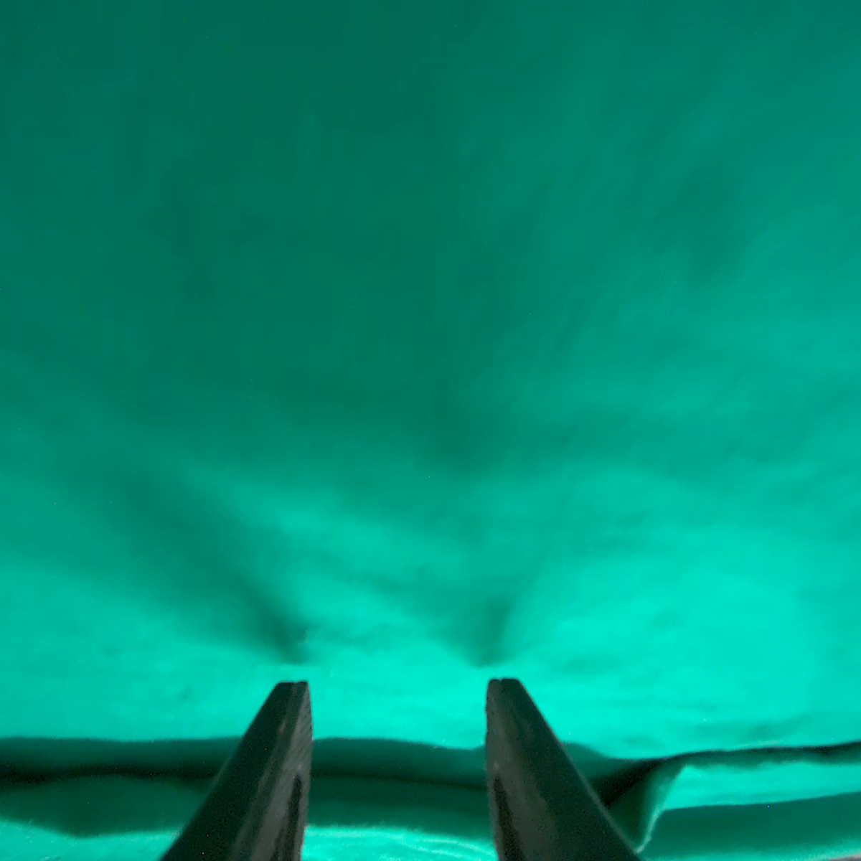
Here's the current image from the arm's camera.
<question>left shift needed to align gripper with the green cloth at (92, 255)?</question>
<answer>yes</answer>
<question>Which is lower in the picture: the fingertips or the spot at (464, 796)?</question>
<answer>the spot at (464, 796)</answer>
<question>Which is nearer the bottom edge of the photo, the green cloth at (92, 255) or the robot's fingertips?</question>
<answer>the robot's fingertips</answer>
